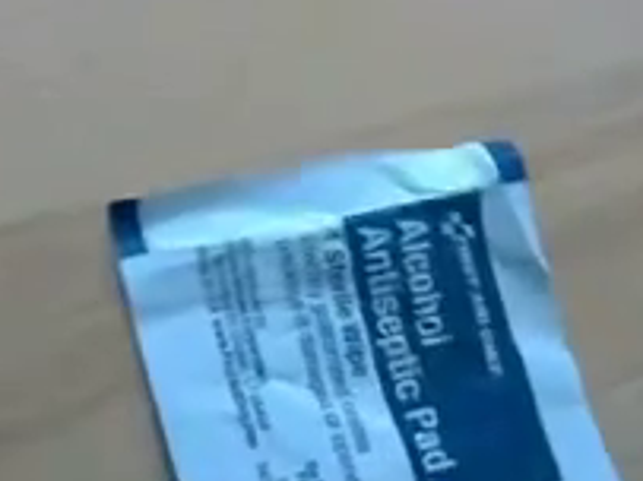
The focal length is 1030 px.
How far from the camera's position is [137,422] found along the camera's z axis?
108 millimetres

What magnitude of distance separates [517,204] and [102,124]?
0.051 metres

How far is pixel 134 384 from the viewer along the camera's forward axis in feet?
0.357

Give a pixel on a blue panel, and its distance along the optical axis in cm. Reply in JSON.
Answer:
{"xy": [460, 349], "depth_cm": 12.2}

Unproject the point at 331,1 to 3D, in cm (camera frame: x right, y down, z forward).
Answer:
(0.1, -2.9, 13.0)

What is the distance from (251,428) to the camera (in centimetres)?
11.1

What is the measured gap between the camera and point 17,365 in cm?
10.5

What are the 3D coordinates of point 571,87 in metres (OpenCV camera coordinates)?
(0.032, -0.019, 0.140)

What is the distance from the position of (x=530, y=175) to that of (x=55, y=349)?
2.50 inches

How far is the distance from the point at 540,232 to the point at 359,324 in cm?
2.8

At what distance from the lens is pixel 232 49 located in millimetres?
124

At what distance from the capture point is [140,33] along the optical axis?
12.0cm

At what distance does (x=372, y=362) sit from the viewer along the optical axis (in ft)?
0.386

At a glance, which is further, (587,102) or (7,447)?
(587,102)

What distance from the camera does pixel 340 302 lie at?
0.118m

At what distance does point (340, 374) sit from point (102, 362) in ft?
0.088

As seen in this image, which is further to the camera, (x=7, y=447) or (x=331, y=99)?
(x=331, y=99)
